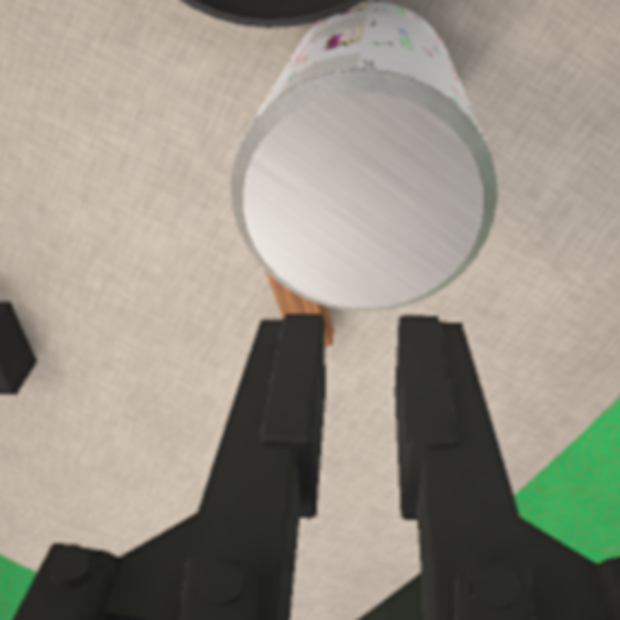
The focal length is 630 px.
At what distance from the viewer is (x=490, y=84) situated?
0.793ft

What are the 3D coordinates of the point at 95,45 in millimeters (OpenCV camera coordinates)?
(-96, -113, 248)

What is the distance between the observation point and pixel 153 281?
12.56 inches

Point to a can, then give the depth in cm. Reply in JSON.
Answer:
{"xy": [365, 166], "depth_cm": 14.1}

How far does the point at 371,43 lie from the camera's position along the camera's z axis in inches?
6.15

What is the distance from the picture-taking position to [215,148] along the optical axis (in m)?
0.272

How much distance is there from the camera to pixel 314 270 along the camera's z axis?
15.9cm

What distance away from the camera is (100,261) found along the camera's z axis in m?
0.316

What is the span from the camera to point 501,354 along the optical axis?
12.76 inches

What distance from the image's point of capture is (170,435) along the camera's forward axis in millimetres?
388
